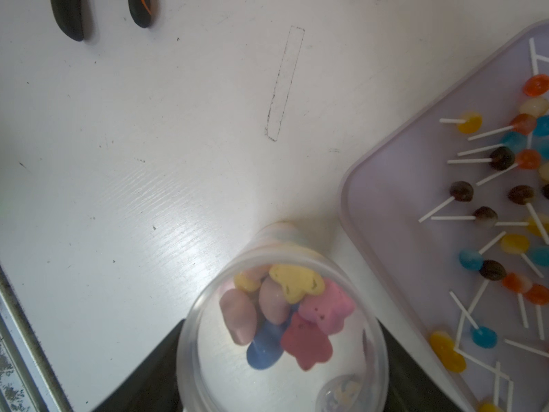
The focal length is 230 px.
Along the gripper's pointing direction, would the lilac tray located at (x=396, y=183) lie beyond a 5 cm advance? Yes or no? yes
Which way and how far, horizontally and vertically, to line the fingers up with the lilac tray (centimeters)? 9.5 cm right; 1.8 cm up
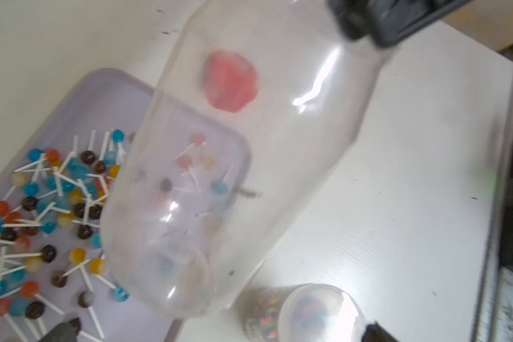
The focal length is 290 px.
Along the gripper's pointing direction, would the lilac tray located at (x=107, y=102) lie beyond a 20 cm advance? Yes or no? yes
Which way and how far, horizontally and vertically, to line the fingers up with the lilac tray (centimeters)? 13.3 cm left; 1.0 cm up
